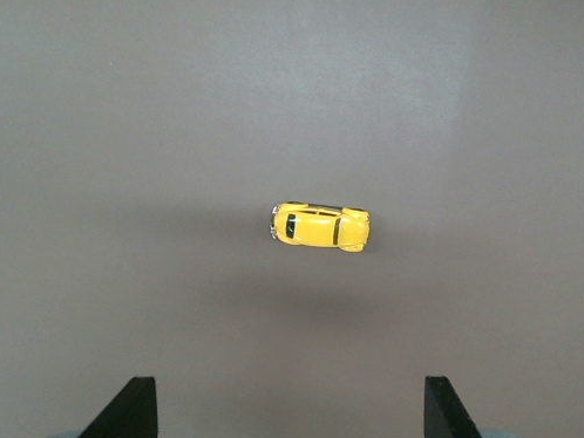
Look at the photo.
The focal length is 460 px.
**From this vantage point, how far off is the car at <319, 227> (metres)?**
Approximately 0.483 metres

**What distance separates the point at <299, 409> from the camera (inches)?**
Approximately 21.9 inches

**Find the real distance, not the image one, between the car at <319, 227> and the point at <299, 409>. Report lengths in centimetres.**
Approximately 23.7 centimetres

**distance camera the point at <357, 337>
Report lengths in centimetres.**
Approximately 53.8 centimetres

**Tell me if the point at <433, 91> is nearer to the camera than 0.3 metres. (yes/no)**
No

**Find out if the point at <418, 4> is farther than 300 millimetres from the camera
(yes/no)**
Yes

